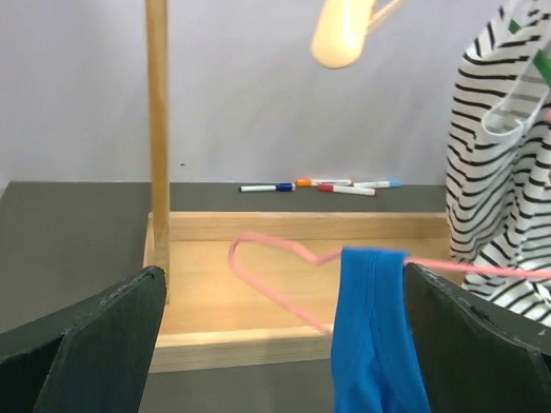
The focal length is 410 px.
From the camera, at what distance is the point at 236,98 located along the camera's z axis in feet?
2.315

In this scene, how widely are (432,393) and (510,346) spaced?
49 millimetres

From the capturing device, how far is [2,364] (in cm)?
6.5

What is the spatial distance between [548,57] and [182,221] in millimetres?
488

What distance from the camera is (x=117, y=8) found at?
0.590 metres

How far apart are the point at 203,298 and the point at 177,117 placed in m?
0.321

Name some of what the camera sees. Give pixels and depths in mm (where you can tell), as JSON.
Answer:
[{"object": "blue fabric", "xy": [375, 357], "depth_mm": 268}, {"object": "hanger", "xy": [275, 283]}]

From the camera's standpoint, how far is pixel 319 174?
32.90 inches

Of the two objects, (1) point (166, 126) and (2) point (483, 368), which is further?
(1) point (166, 126)

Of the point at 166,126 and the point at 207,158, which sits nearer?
the point at 166,126

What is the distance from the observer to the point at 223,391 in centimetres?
45.9

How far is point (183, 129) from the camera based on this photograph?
0.720 m

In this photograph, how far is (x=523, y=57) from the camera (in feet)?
1.330

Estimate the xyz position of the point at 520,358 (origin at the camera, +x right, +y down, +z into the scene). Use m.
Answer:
(0.045, 0.028, 0.073)

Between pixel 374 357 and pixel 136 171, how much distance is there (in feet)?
1.963

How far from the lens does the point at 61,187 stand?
716 millimetres

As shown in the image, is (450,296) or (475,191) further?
(475,191)

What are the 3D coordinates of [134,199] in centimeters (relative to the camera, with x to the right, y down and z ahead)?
(-24.5, -1.2, 71.7)
